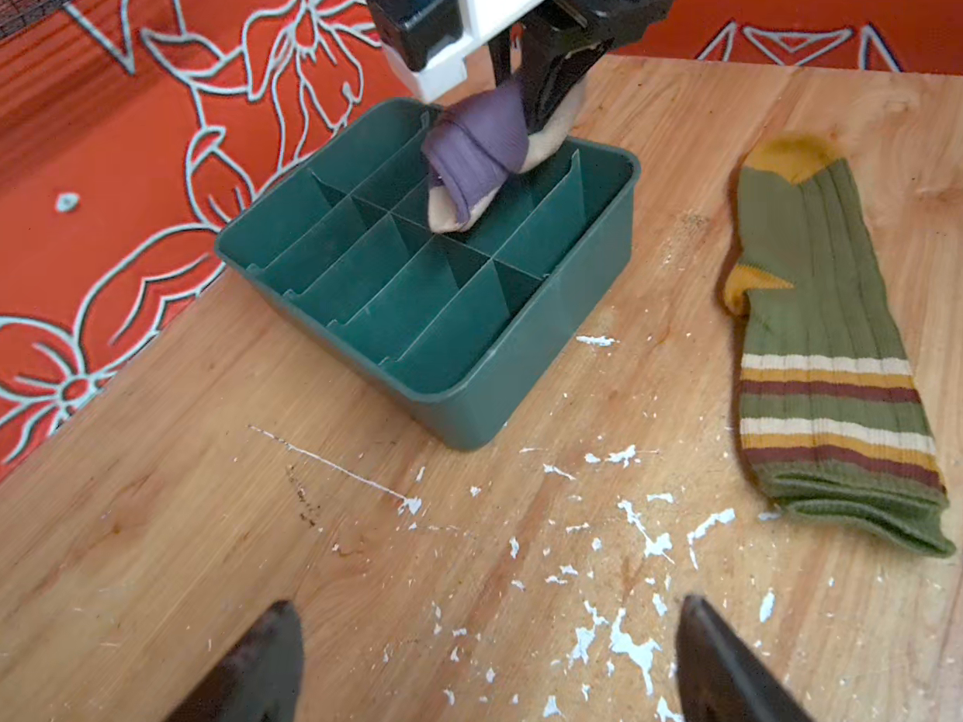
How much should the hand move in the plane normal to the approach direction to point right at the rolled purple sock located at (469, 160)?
You'd move 0.1in left and 1.2in up.
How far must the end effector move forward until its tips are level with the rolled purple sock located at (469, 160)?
Close to 10.5in.
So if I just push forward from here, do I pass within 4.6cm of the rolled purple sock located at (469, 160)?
yes
